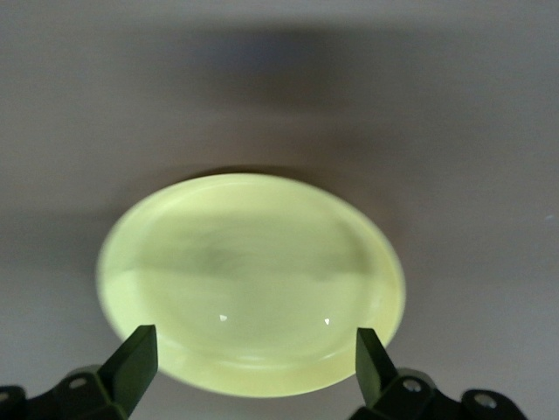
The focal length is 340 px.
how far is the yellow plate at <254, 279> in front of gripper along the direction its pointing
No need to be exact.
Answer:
0.06 meters ahead.
